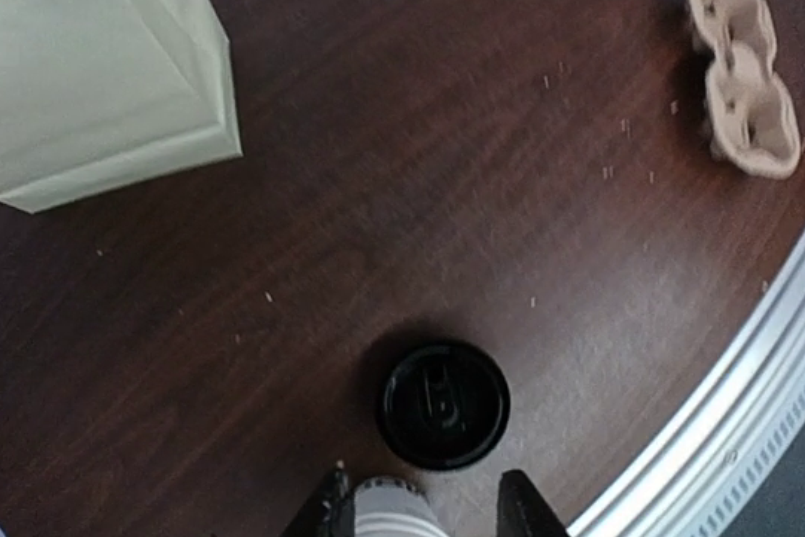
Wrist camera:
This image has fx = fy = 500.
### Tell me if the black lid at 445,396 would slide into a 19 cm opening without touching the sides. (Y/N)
Y

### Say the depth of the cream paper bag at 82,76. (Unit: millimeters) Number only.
209

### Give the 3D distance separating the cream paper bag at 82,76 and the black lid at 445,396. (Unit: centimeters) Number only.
29.7

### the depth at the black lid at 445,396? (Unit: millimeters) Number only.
331

